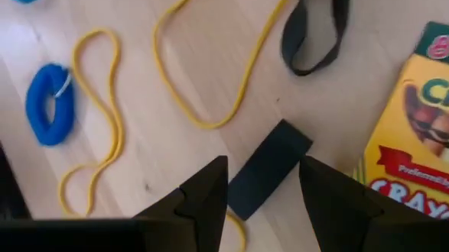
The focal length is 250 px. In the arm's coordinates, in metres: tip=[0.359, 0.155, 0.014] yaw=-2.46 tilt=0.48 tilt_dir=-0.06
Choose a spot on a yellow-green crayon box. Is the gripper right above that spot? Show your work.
Yellow-green crayon box: at (424, 164)
Spot straight below the gripper: (273, 162)
Error right in the image ≈ 0.062 m
Error up in the image ≈ 0.002 m
Image right, in the arm's axes = (cos(yaw), sin(yaw)) = (cos(-2.46), sin(-2.46)) = (-0.777, -0.630)
Image up, in the arm's axes = (-sin(yaw), cos(yaw)) = (0.630, -0.777)
Move = error right × image right + error up × image up = 0.062 × (-0.777, -0.630) + 0.002 × (0.630, -0.777) = (-0.047, -0.041) m
New position = tip + move = (0.359, 0.155) + (-0.047, -0.041) = (0.312, 0.114) m
Distance to move = √((-0.047)² + (-0.041)²) = 0.062 m
Lined up (within 0.02 m)? 0.062 ≥ 0.02, so no
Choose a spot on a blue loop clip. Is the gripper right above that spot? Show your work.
Blue loop clip: at (51, 81)
Spot straight below the gripper: (273, 162)
Error right in the image ≈ -0.165 m
Error up in the image ≈ 0.045 m
Image right, in the arm's axes = (cos(yaw), sin(yaw)) = (cos(-2.46), sin(-2.46)) = (-0.777, -0.630)
Image up, in the arm's axes = (-sin(yaw), cos(yaw)) = (0.630, -0.777)
Move = error right × image right + error up × image up = -0.165 × (-0.777, -0.630) + 0.045 × (0.630, -0.777) = (0.157, 0.069) m
New position = tip + move = (0.359, 0.155) + (0.157, 0.069) = (0.516, 0.224) m
Distance to move = √(0.157² + 0.069²) = 0.171 m
Lined up (within 0.02 m)? 0.171 ≥ 0.02, so no
